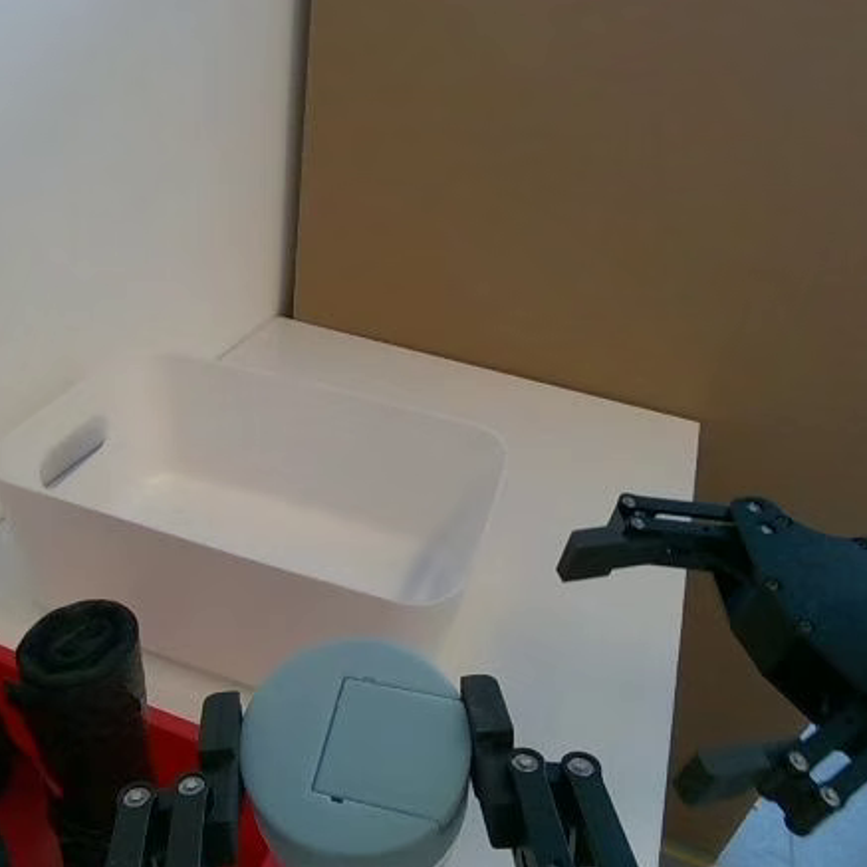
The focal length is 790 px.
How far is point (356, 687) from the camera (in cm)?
17.5
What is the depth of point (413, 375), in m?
0.863
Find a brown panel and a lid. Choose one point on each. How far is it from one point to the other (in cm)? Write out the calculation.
Brown panel: at (616, 211), depth ≈ 76.9 cm
Lid: at (348, 758), depth ≈ 16.6 cm
Gap across the image ≈ 42.1 cm
Depth gap = 76.9 − 16.6 = 60.3 cm
Straight-line distance = √(gap across the image² + depth gap²) = √(42.1² + 60.3²) = 73.5 cm
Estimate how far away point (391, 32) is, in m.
0.789
